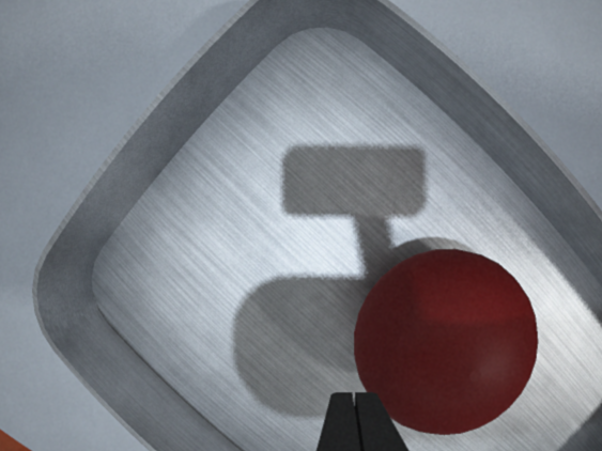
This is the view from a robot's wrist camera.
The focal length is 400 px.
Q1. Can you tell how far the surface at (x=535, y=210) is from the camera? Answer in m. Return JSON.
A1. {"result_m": 0.160}

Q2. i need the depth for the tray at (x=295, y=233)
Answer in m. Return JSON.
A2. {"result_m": 0.170}

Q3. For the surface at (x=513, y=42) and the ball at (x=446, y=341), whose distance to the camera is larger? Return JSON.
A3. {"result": "surface at (x=513, y=42)"}

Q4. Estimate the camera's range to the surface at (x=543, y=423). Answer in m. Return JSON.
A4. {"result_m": 0.160}

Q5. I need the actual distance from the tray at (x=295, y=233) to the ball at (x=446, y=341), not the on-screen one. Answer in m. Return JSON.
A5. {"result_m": 0.085}

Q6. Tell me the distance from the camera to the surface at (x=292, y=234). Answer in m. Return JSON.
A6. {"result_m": 0.170}

